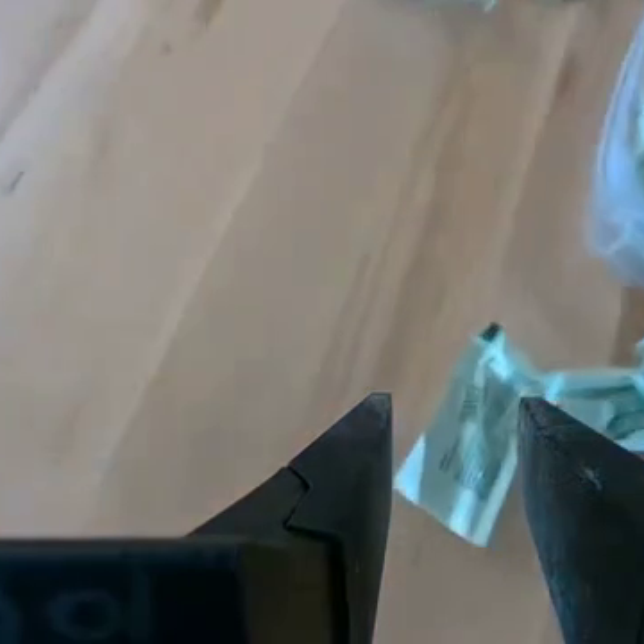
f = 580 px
### The loose packet @ [464, 439]: how do the jaws need to move on all three axes to get there (inches)? Digits only. Count right and up and forward as positive.
0.2, -1.3, 2.1

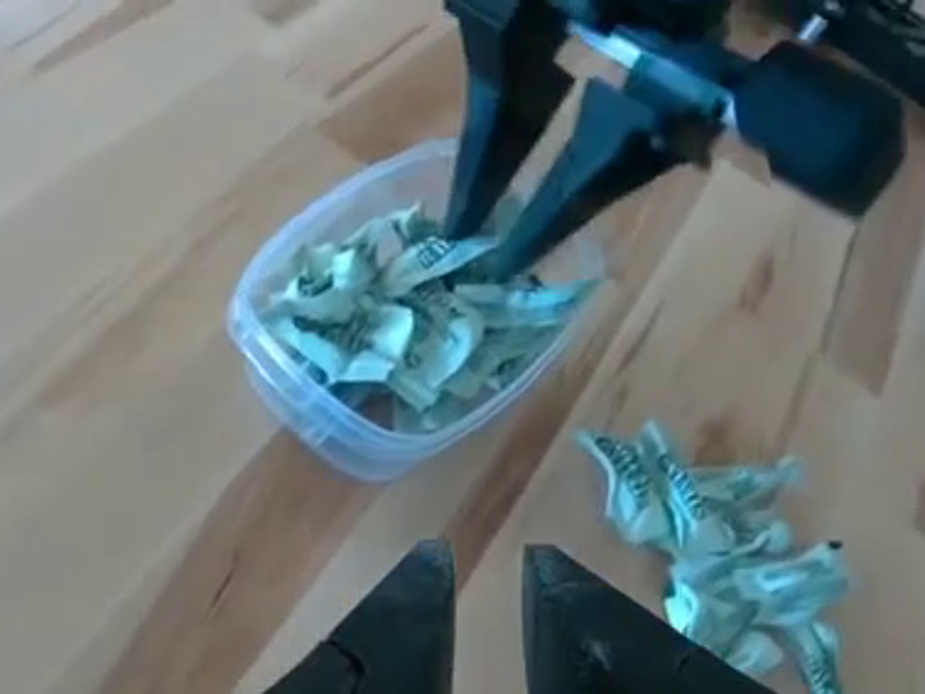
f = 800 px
### The packets @ [496, 236]: how do the jaws need to move on all three axes to get there (inches)? Digits only. Use signs: + is right and up and forward.
0.7, 1.1, 8.2

